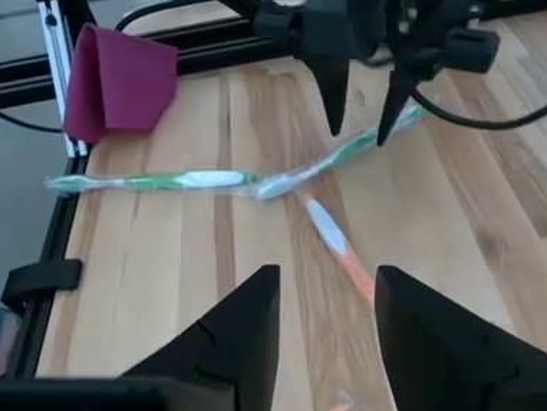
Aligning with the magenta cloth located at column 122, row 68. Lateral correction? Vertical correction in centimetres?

left 16.6, up 2.1

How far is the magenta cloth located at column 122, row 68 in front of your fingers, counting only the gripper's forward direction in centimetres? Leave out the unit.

36.6

